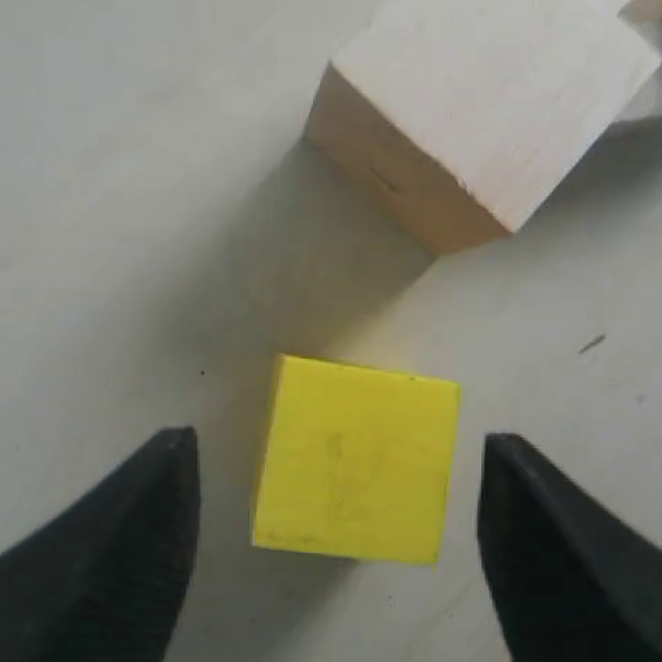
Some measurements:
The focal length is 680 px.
What's the forward offset of the yellow cube from the fingertips along the tool axis, in centimetres? Just the number. Answer: 7.9
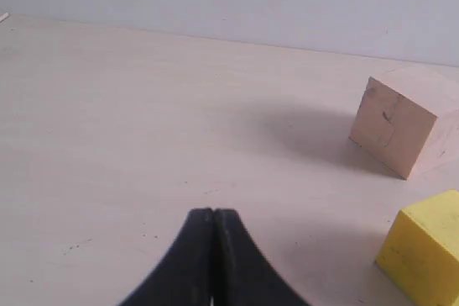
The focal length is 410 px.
What's the forward offset of the large pale wooden cube seen at (x=411, y=119) from the fingertips along the tool axis, in centimetres? Just the number. Answer: 26.9
